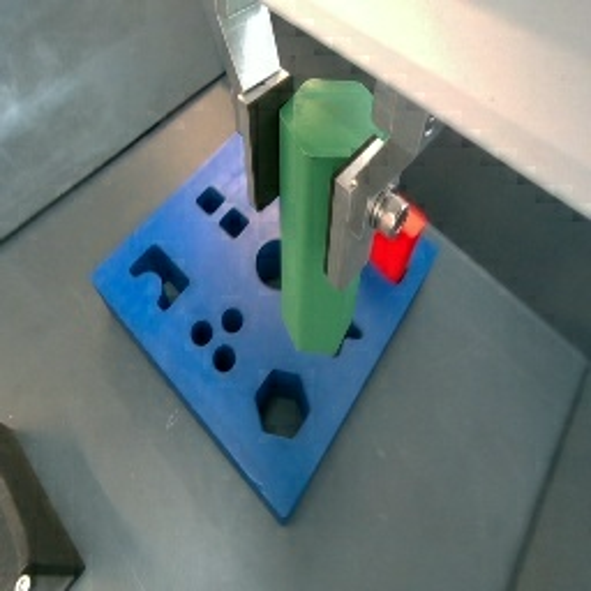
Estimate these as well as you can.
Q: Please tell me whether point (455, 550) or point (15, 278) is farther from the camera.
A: Point (15, 278).
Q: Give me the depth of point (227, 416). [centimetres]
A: About 27.3 centimeters.
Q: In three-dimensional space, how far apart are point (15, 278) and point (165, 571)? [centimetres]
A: About 27.4 centimeters.
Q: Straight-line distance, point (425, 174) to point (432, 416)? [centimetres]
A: About 19.8 centimeters.
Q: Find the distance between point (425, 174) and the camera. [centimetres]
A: About 39.7 centimeters.
